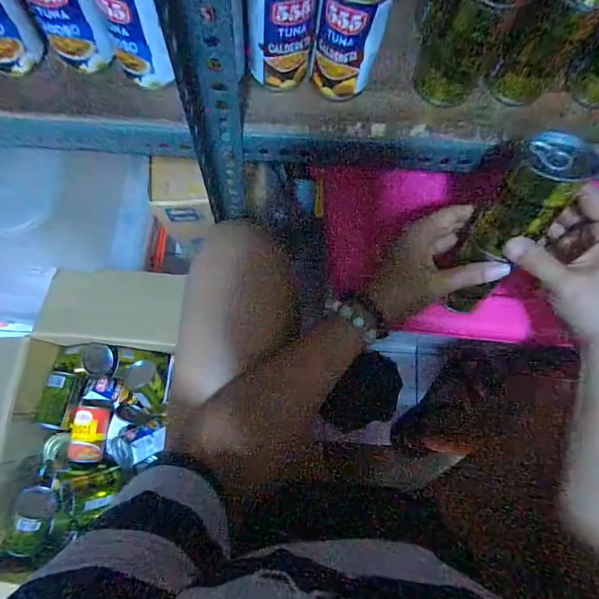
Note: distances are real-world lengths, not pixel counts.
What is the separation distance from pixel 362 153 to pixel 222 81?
0.446 ft

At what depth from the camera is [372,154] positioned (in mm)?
376

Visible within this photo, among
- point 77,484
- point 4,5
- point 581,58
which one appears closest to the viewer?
point 4,5

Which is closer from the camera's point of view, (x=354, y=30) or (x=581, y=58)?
(x=354, y=30)

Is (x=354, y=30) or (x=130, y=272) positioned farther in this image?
(x=130, y=272)

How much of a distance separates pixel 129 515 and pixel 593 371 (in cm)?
36.5

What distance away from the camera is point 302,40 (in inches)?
12.84

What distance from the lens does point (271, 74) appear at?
345 millimetres

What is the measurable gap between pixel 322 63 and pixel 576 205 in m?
0.233

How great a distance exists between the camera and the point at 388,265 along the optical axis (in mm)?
392

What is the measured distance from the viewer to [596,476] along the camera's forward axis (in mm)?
316

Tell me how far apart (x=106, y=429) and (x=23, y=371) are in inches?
5.93

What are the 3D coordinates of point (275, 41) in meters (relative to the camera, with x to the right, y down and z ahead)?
(-0.023, -0.194, 0.320)

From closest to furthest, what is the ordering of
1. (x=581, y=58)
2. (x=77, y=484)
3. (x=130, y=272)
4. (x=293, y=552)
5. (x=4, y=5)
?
(x=293, y=552)
(x=4, y=5)
(x=581, y=58)
(x=77, y=484)
(x=130, y=272)

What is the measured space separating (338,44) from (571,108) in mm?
228

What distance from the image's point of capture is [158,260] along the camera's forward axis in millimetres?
746

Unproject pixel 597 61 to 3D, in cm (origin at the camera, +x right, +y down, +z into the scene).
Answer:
(24.4, -19.4, 37.4)

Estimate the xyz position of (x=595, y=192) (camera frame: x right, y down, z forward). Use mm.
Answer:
(220, -78, 329)

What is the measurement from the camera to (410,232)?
391 mm

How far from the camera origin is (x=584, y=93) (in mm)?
387

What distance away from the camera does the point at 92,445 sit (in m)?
0.563

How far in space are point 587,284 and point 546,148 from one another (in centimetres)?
10.6

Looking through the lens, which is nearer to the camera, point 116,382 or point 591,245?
point 591,245
